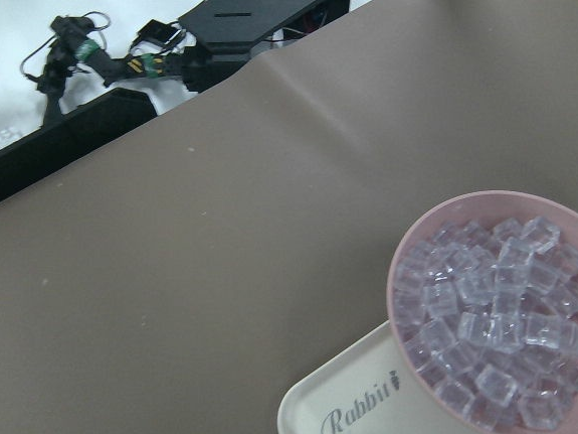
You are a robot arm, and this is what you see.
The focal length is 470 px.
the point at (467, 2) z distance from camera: 67.9 centimetres
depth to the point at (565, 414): 36.0 centimetres
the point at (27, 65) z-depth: 83.4 centimetres
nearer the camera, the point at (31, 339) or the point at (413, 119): the point at (31, 339)
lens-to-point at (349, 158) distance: 55.4 centimetres
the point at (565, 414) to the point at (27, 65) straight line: 93.3 centimetres
